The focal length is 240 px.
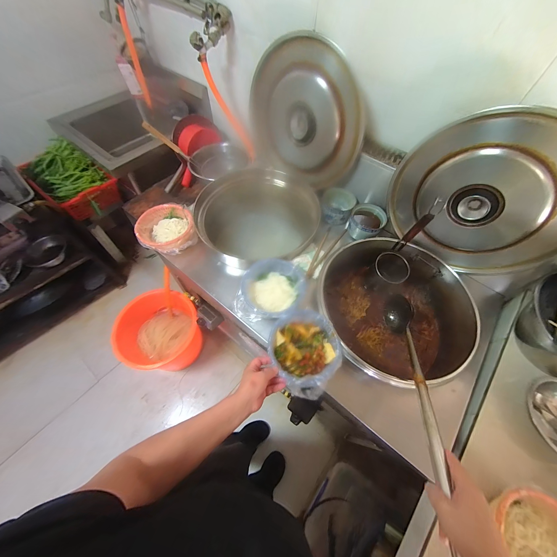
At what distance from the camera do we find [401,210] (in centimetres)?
87.2

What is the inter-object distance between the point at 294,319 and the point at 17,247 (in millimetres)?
1727

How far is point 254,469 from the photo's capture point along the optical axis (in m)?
1.19

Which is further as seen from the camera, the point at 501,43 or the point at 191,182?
the point at 191,182

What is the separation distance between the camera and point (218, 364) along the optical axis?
4.731ft

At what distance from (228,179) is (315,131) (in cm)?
38.7

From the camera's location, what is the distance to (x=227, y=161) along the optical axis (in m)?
1.22

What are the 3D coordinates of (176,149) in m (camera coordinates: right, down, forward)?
(-0.486, -0.613, 1.128)

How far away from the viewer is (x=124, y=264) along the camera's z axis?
6.047 ft

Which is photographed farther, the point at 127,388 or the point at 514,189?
the point at 127,388

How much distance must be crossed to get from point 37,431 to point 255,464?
1311 mm

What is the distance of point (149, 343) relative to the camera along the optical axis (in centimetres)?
128.8

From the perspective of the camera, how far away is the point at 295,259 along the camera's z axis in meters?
0.79

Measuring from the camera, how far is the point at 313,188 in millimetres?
899

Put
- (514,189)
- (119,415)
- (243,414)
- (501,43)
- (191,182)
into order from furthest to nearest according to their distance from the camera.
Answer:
(119,415) > (191,182) > (514,189) > (501,43) > (243,414)

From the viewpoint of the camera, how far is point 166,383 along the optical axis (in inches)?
55.58

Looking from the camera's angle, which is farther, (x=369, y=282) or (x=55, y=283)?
(x=55, y=283)

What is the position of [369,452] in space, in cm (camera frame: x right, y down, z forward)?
(38.8, 74.5, 101.9)

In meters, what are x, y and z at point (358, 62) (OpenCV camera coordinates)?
(0.239, -0.646, 0.711)

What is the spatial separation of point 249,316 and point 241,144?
1040mm

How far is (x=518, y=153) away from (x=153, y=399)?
1833 millimetres

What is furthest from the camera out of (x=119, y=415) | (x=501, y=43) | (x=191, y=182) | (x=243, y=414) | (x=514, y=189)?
(x=119, y=415)

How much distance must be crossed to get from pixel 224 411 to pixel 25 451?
5.531 feet
